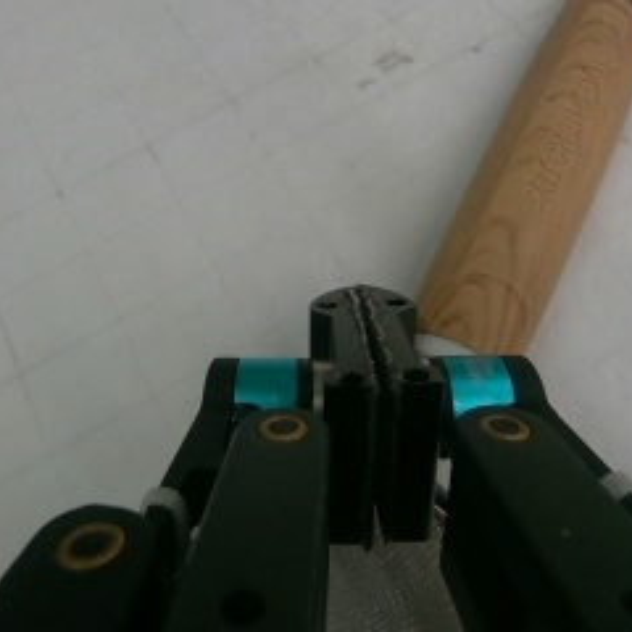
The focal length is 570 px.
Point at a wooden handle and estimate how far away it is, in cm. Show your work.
Pixel: (501, 256)
Edge pixels: (492, 144), (593, 188)
Apparent size = sqrt((593 - 492)^2 + (188 - 144)^2) = 110 px
True size ≈ 2.4 cm
Distance = focal length * true size / apparent size = 570 * 2.4 / 110 = 12.4 cm
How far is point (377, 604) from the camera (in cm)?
8.9
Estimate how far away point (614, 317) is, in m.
0.12
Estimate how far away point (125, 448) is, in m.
0.12
